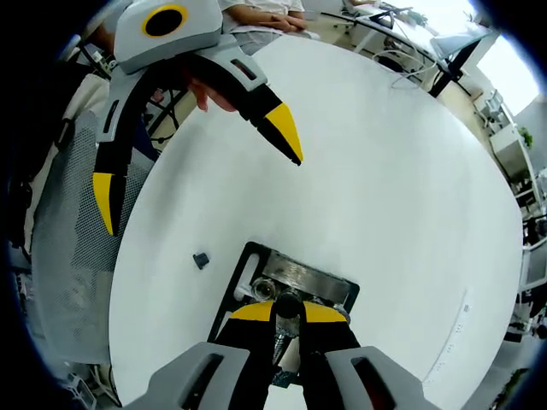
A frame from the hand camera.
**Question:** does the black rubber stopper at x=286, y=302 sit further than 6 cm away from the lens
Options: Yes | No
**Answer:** Yes

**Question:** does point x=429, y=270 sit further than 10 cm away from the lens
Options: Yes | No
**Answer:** Yes

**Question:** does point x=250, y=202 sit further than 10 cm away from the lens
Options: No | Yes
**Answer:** Yes

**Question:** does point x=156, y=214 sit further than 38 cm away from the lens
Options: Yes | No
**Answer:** No

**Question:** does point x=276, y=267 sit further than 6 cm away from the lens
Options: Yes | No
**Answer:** Yes

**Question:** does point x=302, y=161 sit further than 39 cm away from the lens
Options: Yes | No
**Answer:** No

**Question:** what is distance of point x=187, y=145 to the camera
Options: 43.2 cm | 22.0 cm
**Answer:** 22.0 cm

